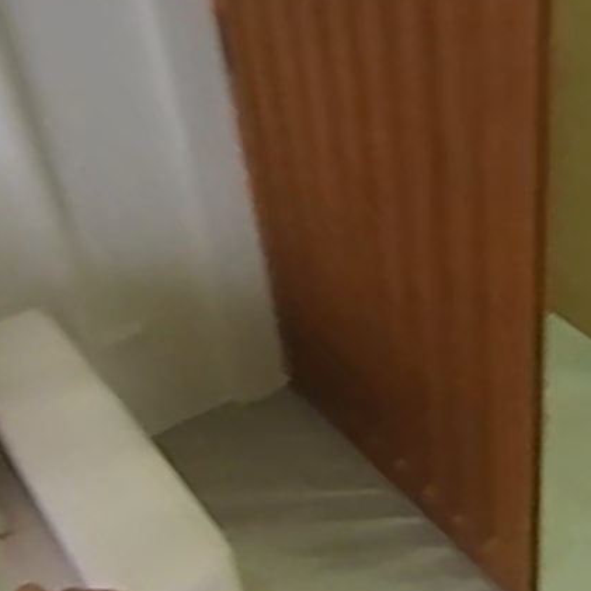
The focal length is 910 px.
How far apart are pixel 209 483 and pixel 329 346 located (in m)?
0.446

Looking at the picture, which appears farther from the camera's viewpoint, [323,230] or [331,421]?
[331,421]

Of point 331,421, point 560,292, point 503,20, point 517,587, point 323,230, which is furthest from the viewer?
point 560,292

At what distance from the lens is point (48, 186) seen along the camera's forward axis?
7.144ft

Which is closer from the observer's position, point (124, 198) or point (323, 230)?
point (323, 230)

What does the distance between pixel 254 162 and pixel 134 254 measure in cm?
40.3

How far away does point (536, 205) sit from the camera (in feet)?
4.502

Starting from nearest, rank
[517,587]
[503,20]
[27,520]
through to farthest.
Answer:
[503,20], [27,520], [517,587]

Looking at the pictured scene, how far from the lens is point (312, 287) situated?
211.8 centimetres

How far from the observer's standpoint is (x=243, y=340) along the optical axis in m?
2.324

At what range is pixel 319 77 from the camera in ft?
5.716

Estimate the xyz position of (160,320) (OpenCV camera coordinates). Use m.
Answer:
(-0.332, 0.064, 2.286)

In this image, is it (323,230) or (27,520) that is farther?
(323,230)

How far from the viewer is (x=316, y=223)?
199.8 cm

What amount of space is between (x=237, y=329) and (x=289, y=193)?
17.71 inches

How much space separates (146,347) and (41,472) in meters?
0.903

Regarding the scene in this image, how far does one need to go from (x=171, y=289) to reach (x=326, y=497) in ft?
2.099

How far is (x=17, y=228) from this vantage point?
2138 mm

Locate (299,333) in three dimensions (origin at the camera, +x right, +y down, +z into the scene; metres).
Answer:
(0.011, 0.093, 2.243)

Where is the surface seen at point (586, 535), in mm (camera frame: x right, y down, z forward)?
(767, 634, 2337)

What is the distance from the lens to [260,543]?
2061 millimetres

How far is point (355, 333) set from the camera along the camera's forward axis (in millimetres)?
2050

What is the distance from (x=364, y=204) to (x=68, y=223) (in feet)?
2.519
